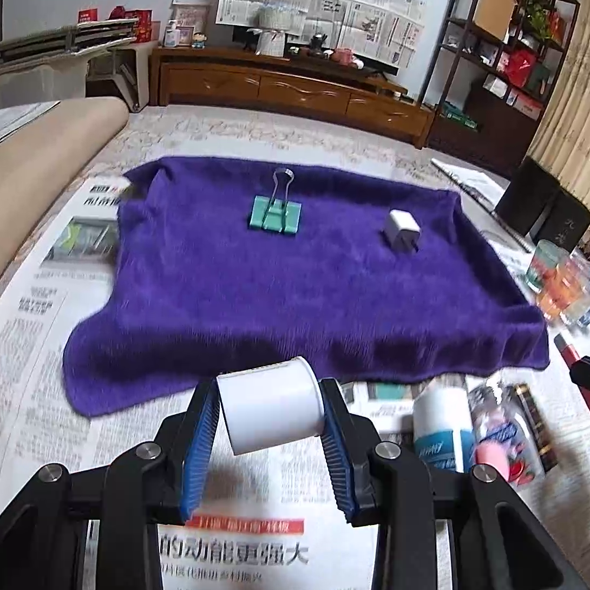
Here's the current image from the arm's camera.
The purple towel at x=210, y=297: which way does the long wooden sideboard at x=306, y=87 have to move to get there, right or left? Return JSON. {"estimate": "left"}
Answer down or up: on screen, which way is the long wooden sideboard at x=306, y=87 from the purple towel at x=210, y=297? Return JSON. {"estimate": "up"}
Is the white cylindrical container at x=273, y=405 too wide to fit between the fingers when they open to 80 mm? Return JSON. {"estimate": false}
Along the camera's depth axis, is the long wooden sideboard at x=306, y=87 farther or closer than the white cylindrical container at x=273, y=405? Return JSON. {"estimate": "farther"}
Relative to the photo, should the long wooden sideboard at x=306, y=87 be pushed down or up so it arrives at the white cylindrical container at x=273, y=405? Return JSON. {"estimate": "down"}
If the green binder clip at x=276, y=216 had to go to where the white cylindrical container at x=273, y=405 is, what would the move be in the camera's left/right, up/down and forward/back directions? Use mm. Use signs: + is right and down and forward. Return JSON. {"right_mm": -6, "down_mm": 109, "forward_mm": -169}
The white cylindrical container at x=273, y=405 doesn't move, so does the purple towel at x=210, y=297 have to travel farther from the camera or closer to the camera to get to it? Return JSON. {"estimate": "closer"}
